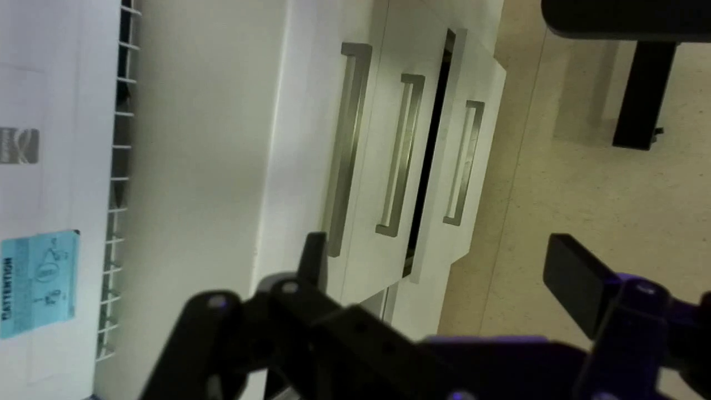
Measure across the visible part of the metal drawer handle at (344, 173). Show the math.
Actual size ≈ 23.4 cm
Endpoints: (336, 256), (357, 43)
Apparent size = √((357 - 336)² + (256 - 43)²) = 214 px
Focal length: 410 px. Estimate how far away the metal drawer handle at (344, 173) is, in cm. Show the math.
Depth = focal length × actual size / apparent size = 410 × 23.4 / 214 = 44.8 cm
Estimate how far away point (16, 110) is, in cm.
33.6
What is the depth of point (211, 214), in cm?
39.5
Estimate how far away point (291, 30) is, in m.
0.35
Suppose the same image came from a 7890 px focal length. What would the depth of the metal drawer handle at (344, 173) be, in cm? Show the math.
Depth = focal length × actual size / apparent size = 7890 × 23.4 / 214 = 862.7 cm
